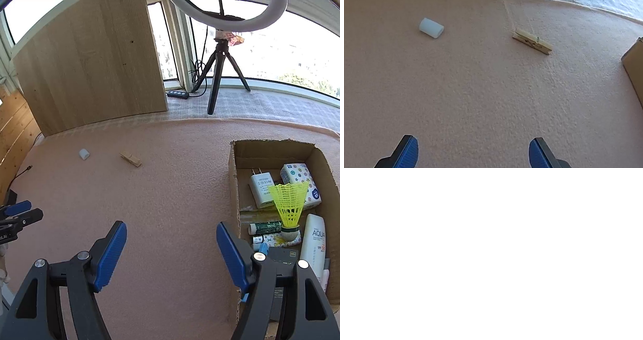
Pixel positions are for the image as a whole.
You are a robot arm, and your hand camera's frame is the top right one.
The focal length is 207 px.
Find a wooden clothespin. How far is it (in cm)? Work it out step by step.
Pixel: (532, 42)
Endpoints: (514, 31), (552, 50)
Size in pixels = √((552 - 514)² + (50 - 31)²) = 42 px
True size ≈ 6.1 cm
Distance = focal length · true size / size in pixels = 207 · 6.1 / 42 = 30.1 cm
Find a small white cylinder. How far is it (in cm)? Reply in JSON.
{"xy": [431, 28], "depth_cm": 26.2}
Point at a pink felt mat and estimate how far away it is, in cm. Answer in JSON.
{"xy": [473, 97], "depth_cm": 23.2}
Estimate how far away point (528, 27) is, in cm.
30.9
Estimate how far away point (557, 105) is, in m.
0.245
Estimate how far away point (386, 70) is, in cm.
23.2
